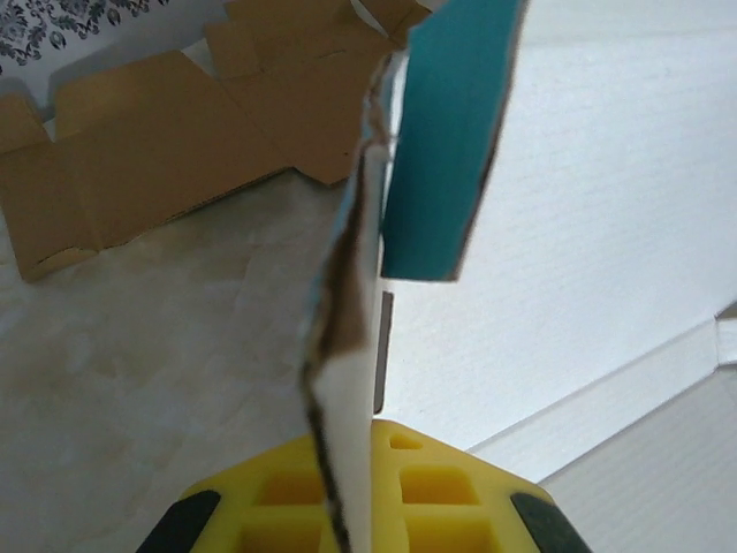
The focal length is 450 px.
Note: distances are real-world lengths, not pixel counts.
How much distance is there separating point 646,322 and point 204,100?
1.288 ft

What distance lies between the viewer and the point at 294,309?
29.0 centimetres

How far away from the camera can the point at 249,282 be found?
301 mm

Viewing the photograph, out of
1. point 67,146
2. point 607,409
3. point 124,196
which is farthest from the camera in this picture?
point 67,146

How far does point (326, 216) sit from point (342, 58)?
22.8 centimetres

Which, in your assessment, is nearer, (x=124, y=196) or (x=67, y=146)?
(x=124, y=196)

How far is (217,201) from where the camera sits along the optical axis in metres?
0.345

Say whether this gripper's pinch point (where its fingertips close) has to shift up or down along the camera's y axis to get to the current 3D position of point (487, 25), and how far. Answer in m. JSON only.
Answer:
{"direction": "up", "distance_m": 0.068}

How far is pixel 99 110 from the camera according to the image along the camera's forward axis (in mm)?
395

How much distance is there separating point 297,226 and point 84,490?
0.202m

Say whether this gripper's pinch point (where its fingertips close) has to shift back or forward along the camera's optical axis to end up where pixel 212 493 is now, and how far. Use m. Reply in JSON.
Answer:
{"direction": "back", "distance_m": 0.031}

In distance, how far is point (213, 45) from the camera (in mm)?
425

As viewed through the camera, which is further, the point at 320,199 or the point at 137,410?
the point at 320,199

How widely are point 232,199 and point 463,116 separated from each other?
30.7 centimetres

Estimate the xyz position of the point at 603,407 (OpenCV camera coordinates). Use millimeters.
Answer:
(105, 55, 194)

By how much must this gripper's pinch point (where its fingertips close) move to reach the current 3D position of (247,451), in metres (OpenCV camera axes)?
(-0.060, 0.055, 0.143)

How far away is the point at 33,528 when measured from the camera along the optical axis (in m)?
0.212

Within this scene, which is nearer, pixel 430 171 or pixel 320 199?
pixel 430 171

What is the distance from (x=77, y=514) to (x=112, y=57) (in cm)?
42.1

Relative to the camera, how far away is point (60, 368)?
26.0 cm

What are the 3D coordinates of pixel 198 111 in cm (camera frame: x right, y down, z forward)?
(-14.6, -15.2, 40.4)

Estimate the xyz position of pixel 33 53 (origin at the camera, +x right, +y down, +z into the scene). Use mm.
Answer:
(-286, -198, 392)

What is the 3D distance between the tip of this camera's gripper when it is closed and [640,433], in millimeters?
176

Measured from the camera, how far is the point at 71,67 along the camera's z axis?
421 millimetres

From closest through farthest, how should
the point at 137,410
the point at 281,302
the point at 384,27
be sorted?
the point at 137,410 < the point at 281,302 < the point at 384,27

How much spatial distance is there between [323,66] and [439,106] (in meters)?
0.443

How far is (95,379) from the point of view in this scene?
0.844ft
